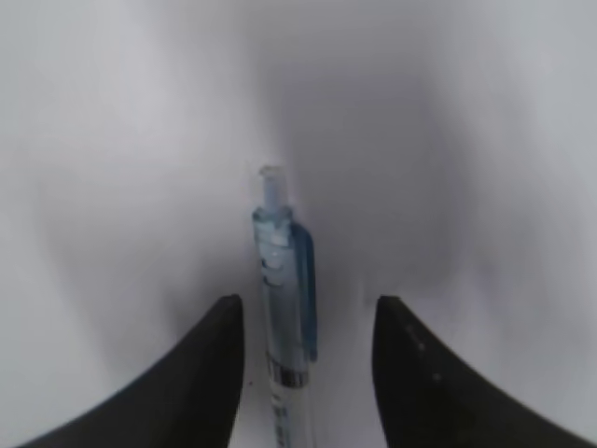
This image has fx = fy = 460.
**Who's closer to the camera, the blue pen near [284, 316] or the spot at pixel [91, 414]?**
spot at pixel [91, 414]

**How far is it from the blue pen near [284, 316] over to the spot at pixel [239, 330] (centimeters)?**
1.8

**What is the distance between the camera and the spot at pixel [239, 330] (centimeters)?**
10.9

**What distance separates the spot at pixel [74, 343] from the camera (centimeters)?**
13.0

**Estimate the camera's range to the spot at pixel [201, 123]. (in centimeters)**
11.2

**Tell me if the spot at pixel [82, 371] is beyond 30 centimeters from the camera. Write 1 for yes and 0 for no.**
0

